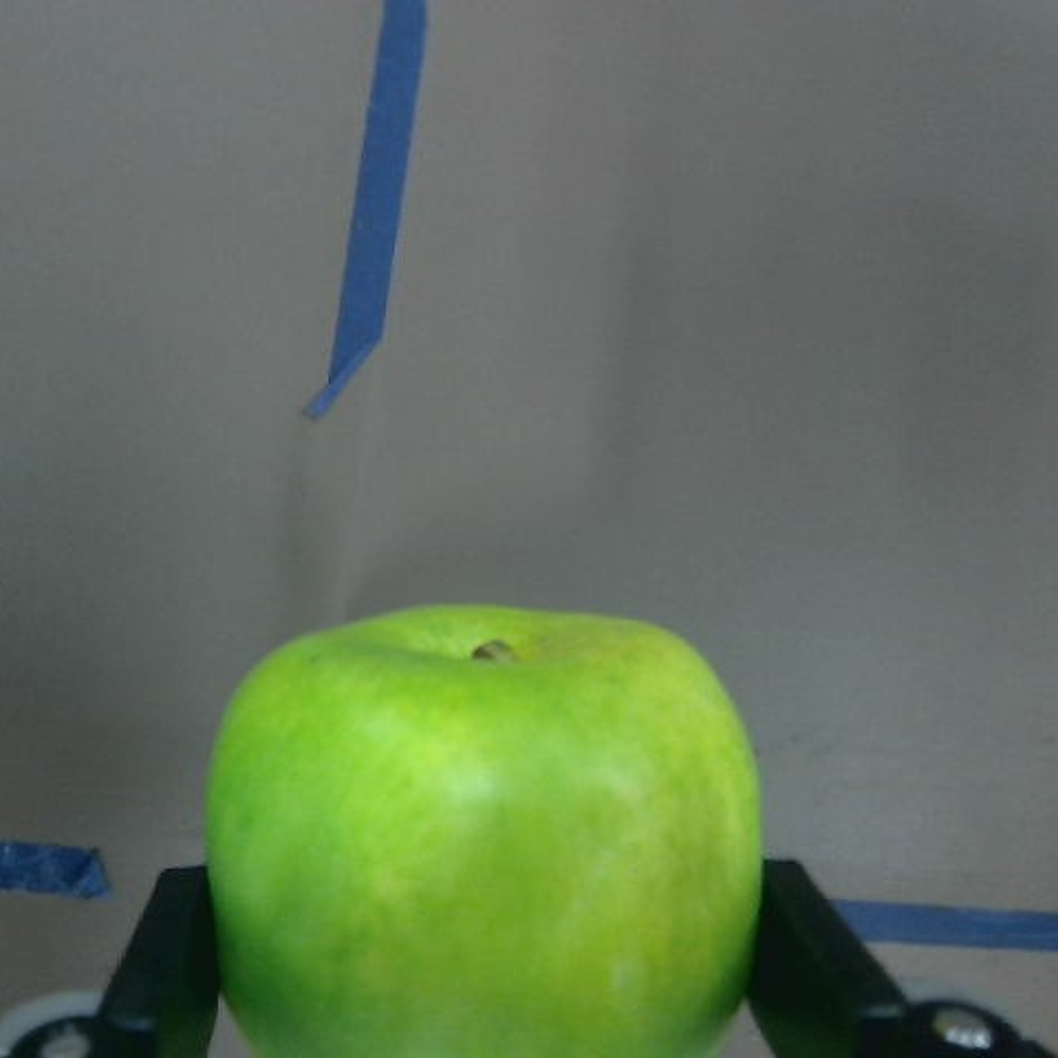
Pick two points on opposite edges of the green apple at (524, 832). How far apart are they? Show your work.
True size ≈ 8.4 cm
Opposite edges: (206, 832), (761, 832)
Size in the image = 761 - 206 = 555 px
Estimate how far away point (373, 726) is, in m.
0.140
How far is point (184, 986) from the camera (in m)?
0.128
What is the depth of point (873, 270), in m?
0.232
